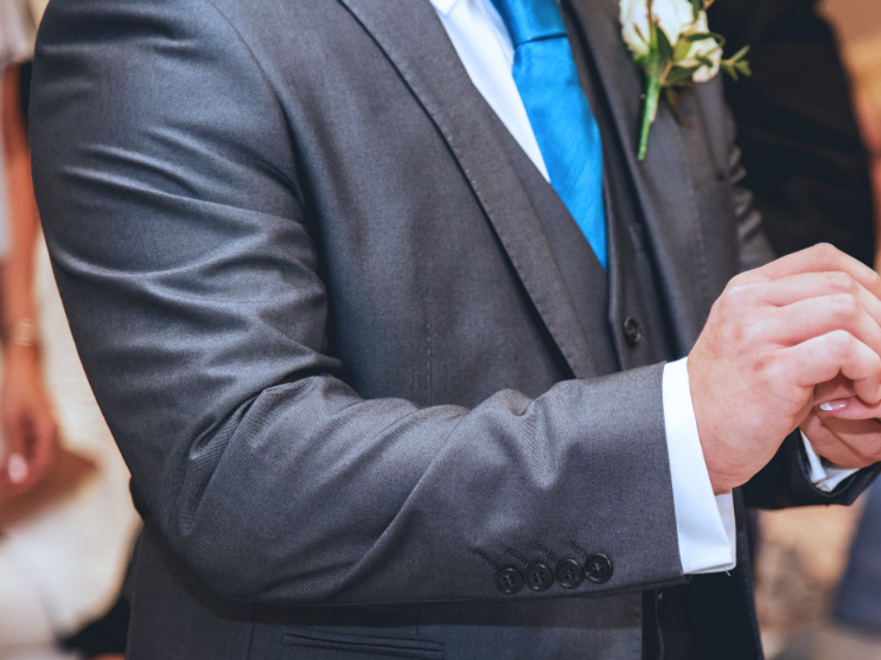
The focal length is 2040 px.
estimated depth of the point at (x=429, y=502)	1.087 metres.
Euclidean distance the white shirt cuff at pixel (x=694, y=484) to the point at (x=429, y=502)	0.143 metres.
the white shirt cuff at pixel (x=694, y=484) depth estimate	1.100 metres.
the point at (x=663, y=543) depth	1.097 metres.
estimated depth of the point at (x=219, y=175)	1.099 metres.
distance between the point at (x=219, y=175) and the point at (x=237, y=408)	0.127 metres.
